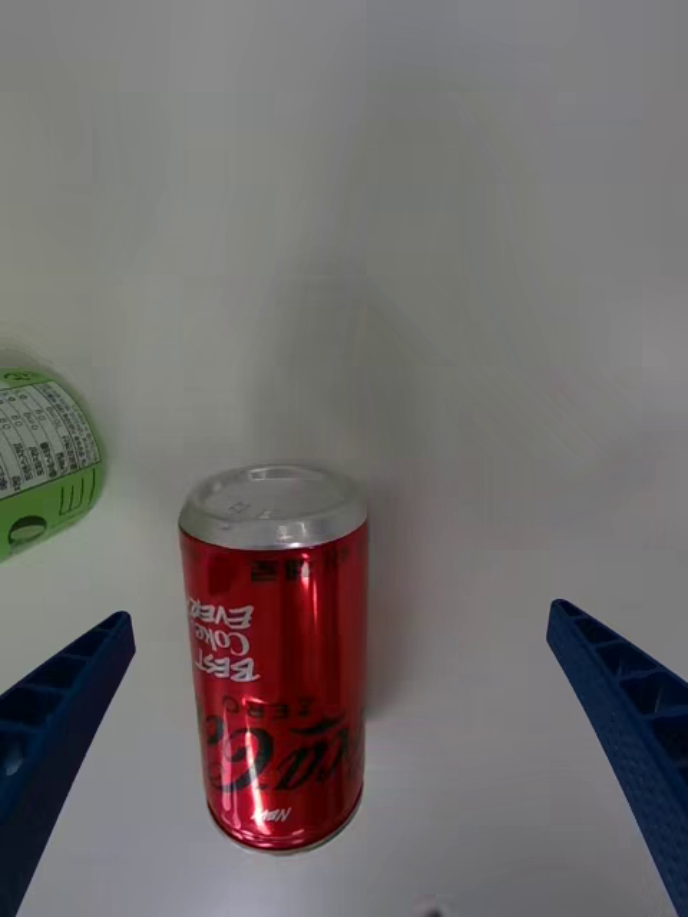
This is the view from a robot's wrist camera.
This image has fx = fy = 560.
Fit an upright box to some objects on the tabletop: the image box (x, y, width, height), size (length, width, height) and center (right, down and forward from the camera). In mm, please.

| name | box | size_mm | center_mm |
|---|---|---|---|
| red soda can | [179, 464, 188, 389] | [95, 68, 56] | [-26, 56, 172] |

